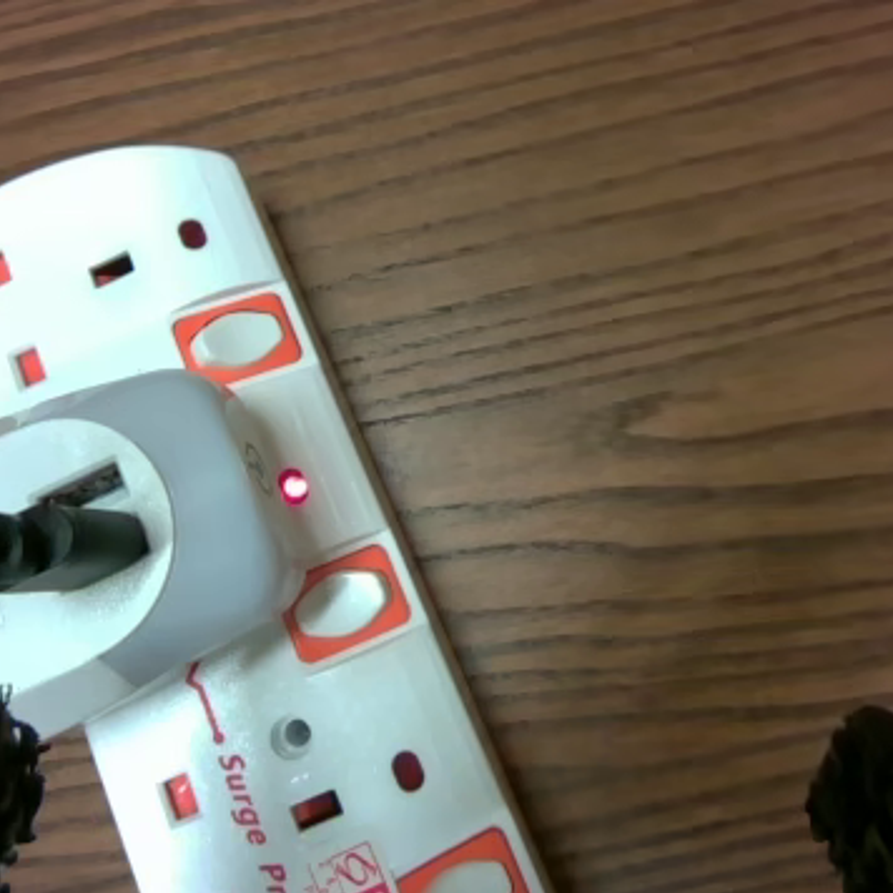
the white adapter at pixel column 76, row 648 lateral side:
left
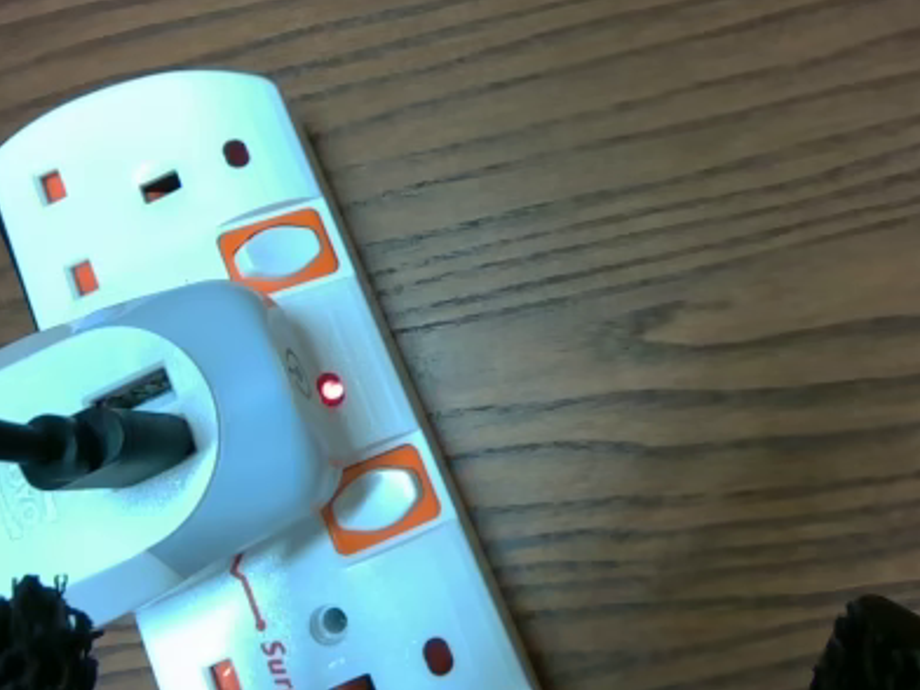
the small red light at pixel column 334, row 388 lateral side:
left
